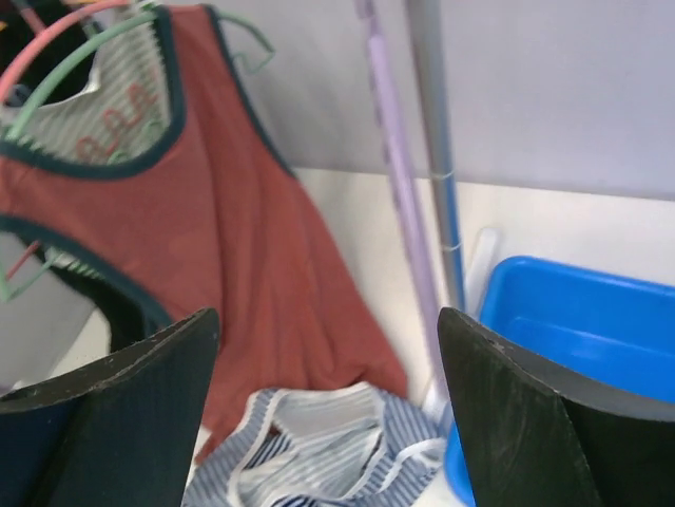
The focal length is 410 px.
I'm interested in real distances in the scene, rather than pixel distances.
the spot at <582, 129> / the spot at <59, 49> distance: 71.8 centimeters
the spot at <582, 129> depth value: 62.7 centimeters
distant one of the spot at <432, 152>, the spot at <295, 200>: the spot at <295, 200>
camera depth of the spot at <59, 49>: 47.6 centimeters
